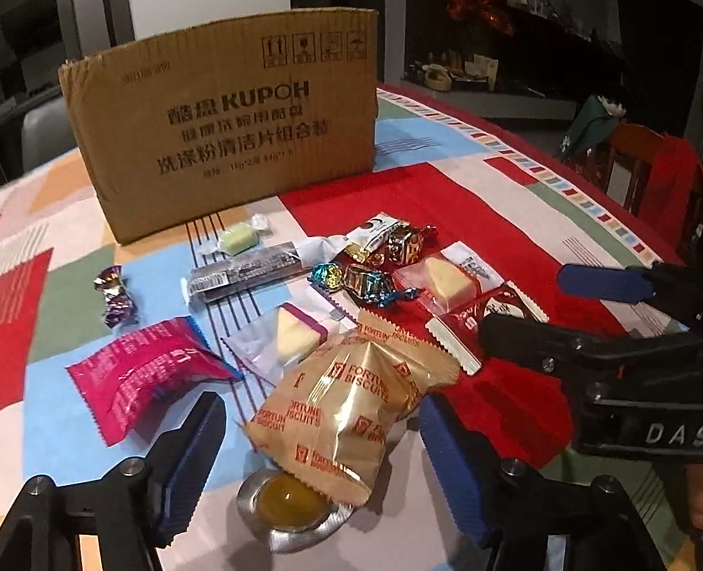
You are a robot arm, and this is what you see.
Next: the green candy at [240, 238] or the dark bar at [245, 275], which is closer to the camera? The dark bar
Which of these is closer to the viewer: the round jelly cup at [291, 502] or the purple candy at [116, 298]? The round jelly cup
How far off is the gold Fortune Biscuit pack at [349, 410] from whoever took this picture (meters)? 0.115 m
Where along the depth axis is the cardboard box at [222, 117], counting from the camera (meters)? 0.214 m
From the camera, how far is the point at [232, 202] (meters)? 0.265 m
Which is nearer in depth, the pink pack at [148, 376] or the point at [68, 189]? The pink pack at [148, 376]
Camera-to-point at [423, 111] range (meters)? 0.485 m
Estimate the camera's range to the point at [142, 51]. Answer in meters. 0.153 m
